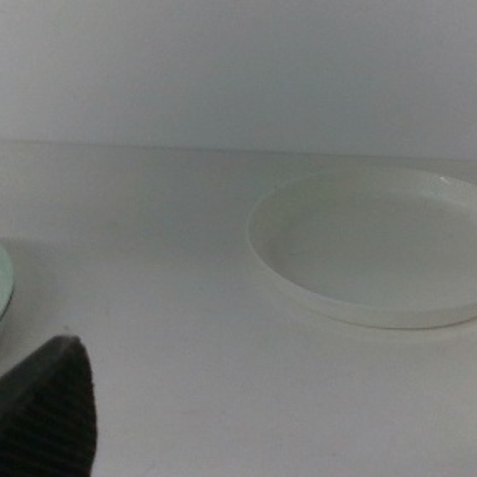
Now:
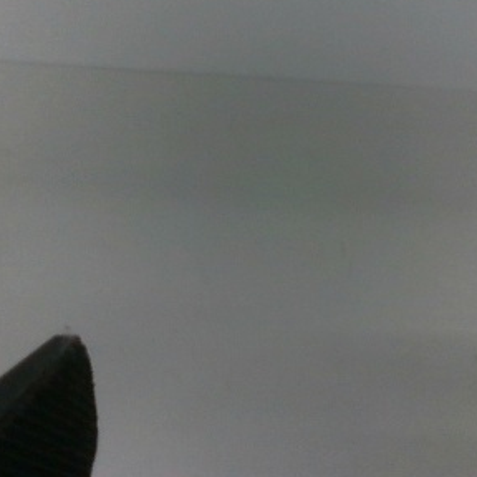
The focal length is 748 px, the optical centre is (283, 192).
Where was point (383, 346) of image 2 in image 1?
out of view
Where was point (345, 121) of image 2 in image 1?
[443, 194]
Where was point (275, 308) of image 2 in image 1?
[381, 373]
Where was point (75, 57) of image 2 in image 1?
[178, 140]
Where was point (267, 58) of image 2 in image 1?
[362, 137]
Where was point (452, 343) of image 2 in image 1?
out of view
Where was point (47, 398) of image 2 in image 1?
on the gripper
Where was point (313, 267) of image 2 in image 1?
[418, 333]
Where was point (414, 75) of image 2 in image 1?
out of view
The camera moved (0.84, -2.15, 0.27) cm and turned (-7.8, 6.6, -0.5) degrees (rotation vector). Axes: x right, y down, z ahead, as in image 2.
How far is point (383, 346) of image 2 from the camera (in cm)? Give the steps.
Same point in image 1: out of view, so can't triangulate
Depth: about 38.3 cm
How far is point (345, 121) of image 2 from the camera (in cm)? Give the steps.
Same point in image 1: (443, 194)
Lens distortion: small
Without the rotation = (443, 194) rotated by (7.8, -6.6, 0.5) degrees = (356, 93)
Shift in y = 93 - 121 = -28 px
Pixels from centre = 93 - 192 = -99 px
Depth = (focal length * move down - pixels from centre * move ahead) / shift = (748 * (-2.15) - (-99) * 0.27) / (-28) = (-1608.2 - (-26.73)) / (-28) = -1581.47 / (-28) = 56.5 cm
